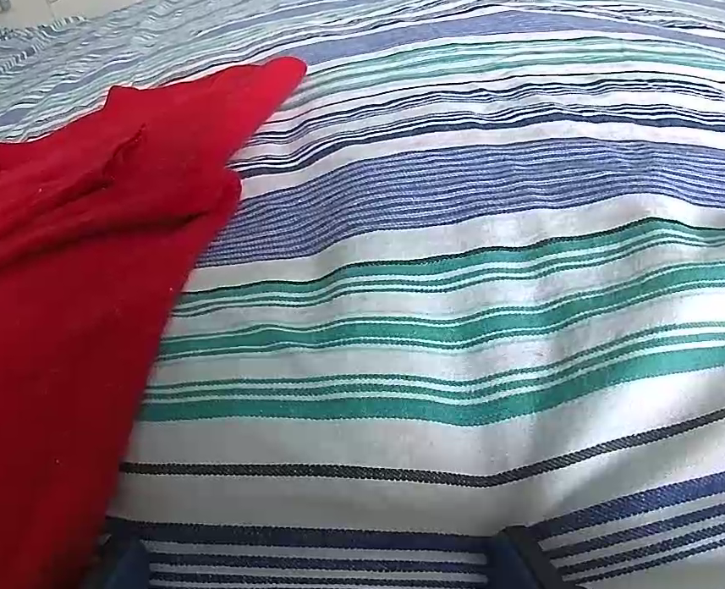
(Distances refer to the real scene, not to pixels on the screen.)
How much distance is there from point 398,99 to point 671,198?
140 mm

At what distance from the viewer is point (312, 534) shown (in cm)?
9.2

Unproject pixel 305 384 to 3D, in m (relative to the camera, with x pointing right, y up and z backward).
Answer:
(-0.013, -0.020, -0.117)

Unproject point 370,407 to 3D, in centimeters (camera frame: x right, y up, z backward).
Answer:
(0.2, -2.4, -11.0)

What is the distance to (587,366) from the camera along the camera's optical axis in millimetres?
108

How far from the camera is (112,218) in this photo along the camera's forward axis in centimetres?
19.4

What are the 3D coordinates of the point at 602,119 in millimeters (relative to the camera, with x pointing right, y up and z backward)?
(103, 79, -200)

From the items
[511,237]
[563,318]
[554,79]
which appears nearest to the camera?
[563,318]

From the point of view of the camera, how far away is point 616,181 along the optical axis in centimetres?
16.2

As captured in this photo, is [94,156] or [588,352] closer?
[588,352]

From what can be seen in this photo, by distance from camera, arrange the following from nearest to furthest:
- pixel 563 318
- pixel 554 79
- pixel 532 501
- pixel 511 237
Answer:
pixel 532 501
pixel 563 318
pixel 511 237
pixel 554 79

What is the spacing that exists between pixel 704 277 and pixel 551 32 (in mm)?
248

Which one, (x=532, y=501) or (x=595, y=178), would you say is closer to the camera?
(x=532, y=501)

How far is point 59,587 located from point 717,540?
139 millimetres

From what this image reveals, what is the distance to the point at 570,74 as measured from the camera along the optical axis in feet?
0.797

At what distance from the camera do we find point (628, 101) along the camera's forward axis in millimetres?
213

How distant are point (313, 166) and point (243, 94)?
3.39 inches

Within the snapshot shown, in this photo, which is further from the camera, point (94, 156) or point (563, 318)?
point (94, 156)

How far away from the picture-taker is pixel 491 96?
231mm

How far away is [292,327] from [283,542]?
0.188 ft

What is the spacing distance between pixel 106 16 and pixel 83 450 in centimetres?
150.6

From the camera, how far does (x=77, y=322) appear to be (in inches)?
5.92

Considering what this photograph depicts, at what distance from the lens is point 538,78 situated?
243 millimetres
